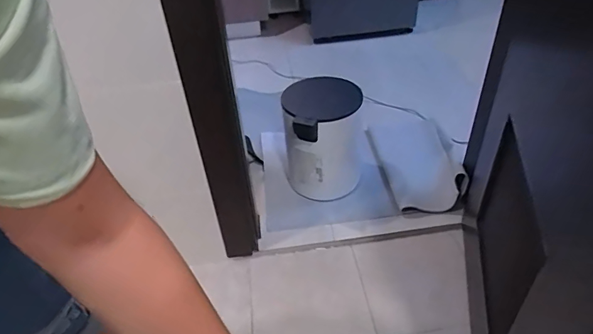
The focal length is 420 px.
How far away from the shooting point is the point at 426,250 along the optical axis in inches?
48.80

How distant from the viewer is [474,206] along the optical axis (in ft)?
4.256

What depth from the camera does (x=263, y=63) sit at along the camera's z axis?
7.044 ft

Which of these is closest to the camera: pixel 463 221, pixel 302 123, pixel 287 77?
pixel 302 123

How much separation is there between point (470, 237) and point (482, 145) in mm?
283

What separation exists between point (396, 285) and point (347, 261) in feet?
0.486

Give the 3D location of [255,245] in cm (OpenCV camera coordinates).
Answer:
(-11.9, 22.8, 123.6)

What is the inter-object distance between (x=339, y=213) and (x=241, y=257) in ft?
1.104

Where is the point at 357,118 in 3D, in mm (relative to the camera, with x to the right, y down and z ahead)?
(239, -187, 1661)

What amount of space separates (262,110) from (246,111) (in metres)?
0.069

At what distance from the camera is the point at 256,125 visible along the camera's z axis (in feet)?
5.469

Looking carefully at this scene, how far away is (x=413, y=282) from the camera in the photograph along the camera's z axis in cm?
116.0

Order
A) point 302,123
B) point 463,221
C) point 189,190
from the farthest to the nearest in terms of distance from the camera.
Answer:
point 463,221
point 302,123
point 189,190

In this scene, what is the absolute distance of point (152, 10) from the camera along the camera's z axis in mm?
778

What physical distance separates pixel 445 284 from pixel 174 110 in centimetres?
83.4

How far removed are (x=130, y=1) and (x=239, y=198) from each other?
1.718ft

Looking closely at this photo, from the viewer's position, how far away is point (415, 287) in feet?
3.771

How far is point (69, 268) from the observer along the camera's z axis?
0.312 meters

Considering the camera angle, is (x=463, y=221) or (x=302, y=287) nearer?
(x=302, y=287)

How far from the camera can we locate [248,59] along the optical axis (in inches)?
86.44

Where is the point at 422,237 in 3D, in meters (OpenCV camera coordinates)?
(0.375, 0.211, 1.271)

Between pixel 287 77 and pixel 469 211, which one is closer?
pixel 469 211
